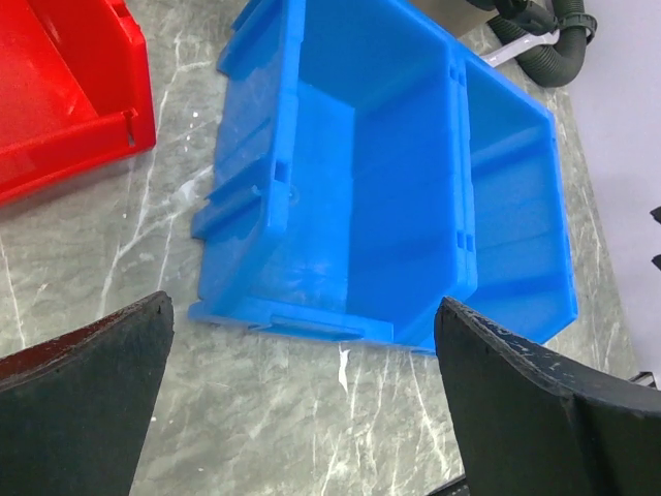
the spot at pixel column 146, row 352 observed depth = 12cm
the spot at pixel column 154, row 66 depth (from camera) = 31cm
farther from lens, the spot at pixel column 97, row 280 or the spot at pixel column 445, row 86 = the spot at pixel column 445, row 86
lens-to-spot at pixel column 261, row 23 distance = 29cm
